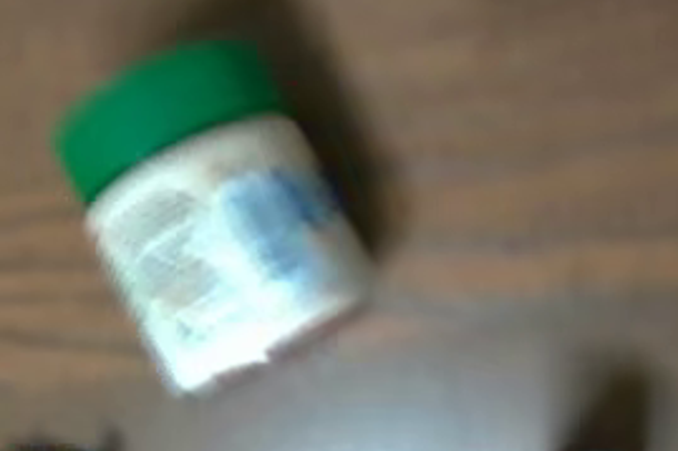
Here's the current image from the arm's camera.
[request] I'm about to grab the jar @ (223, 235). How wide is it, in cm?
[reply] About 6 cm across.
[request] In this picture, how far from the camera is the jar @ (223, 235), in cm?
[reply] Estimated at 21 cm.
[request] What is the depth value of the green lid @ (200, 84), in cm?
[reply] It's roughly 21 cm from the lens.
